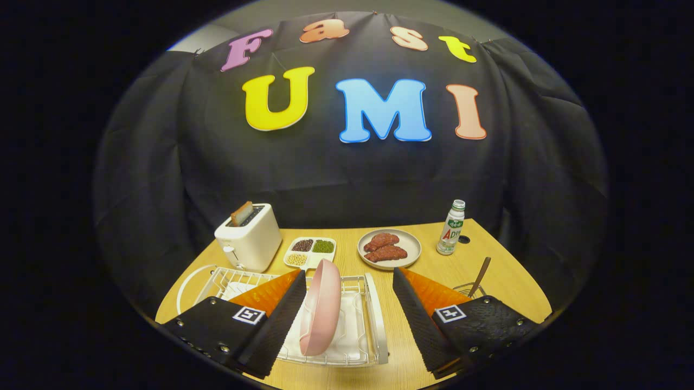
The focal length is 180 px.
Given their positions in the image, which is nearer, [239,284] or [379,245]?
[239,284]

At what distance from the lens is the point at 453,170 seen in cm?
65.3

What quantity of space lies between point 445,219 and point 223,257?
3.084ft

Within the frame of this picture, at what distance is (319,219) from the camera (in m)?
0.74

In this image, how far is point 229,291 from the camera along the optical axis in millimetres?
326

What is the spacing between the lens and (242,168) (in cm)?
64.3

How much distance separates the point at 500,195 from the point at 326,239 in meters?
0.89

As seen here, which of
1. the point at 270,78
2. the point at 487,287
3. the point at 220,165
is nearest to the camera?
the point at 487,287

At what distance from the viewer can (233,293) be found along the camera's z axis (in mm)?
327

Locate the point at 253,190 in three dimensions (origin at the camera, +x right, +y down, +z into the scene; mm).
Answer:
(-425, -56, 682)

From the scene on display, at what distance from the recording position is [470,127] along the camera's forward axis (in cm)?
57.5

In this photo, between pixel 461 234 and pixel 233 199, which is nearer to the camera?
pixel 461 234

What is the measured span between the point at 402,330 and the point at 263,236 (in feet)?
1.51

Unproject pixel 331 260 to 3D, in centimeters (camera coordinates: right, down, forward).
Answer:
(-6.2, 19.6, 49.0)

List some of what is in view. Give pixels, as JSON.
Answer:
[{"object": "wooden table", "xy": [412, 357]}]

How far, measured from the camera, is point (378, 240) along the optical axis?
1.877 feet

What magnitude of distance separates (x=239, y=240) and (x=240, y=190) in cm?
41.1

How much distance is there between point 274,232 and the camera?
560 millimetres
